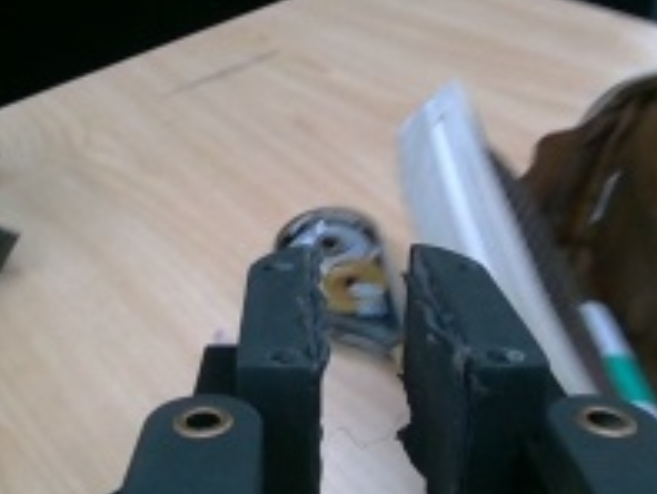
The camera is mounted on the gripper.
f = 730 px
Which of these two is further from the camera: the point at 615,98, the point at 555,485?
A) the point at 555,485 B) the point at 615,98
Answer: B
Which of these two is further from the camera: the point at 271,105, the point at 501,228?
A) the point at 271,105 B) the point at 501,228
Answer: A
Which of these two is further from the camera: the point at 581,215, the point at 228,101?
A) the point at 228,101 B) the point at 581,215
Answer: A
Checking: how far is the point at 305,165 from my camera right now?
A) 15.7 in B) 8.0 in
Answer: A
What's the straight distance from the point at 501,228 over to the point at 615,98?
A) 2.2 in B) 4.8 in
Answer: B
